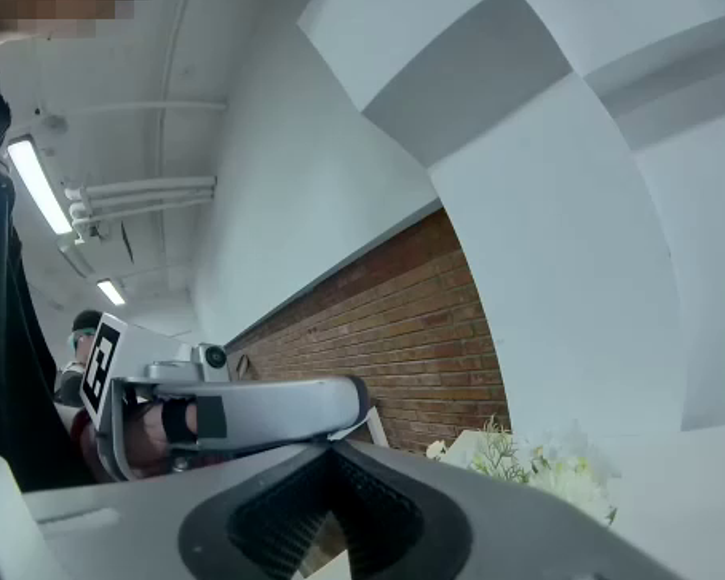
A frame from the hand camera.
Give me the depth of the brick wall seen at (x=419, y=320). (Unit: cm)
86.6
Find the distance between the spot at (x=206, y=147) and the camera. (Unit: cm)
190.9
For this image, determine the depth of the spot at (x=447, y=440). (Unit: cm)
83.5
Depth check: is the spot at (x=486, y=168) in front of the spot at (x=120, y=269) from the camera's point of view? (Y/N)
Y
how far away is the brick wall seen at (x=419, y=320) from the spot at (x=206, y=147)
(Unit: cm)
246.0
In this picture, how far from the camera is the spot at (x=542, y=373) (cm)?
43.0
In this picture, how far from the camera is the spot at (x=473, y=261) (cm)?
51.4
